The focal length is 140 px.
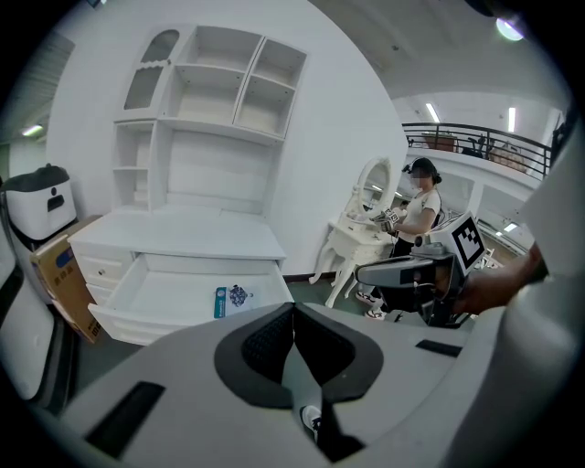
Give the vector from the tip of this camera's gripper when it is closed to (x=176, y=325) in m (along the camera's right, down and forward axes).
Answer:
(-0.263, 0.149, 0.110)

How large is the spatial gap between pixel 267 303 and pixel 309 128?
3.900 feet

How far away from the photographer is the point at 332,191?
1.244m

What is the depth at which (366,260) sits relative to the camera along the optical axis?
1167 mm

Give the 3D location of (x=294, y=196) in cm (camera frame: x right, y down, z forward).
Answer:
(2.5, -32.5, 112.4)

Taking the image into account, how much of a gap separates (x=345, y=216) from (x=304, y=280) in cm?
87.7

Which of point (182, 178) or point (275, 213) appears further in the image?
point (275, 213)

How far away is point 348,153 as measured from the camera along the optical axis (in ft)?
3.694

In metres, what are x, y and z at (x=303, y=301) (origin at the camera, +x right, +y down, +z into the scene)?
(0.124, 0.676, 1.326)

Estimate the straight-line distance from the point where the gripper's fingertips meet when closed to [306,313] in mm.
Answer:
22

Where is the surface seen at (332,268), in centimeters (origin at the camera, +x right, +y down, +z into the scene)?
(52.1, 43.0, 171.5)

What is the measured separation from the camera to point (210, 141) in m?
0.726

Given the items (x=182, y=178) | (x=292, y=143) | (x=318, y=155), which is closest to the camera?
(x=182, y=178)

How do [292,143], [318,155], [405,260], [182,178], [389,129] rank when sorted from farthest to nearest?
[389,129] → [318,155] → [292,143] → [182,178] → [405,260]

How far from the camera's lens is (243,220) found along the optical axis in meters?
0.829

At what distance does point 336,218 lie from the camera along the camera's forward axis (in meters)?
1.409

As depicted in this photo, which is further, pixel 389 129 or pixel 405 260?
pixel 389 129

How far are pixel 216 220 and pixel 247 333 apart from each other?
0.782 m

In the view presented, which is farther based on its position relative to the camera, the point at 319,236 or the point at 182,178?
the point at 319,236

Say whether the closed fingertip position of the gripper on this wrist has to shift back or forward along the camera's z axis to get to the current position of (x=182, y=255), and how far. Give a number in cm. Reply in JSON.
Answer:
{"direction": "forward", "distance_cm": 29.7}

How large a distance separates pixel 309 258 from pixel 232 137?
130.5cm

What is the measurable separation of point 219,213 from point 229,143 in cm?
48.0

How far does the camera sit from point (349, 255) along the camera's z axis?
1.138 meters

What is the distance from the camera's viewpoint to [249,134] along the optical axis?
666 mm

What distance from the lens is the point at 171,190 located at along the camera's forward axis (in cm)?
75.0

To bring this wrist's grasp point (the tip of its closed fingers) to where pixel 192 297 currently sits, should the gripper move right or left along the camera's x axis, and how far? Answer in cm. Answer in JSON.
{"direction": "left", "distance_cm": 35.0}

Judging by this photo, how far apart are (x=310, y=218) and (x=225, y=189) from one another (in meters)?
0.762
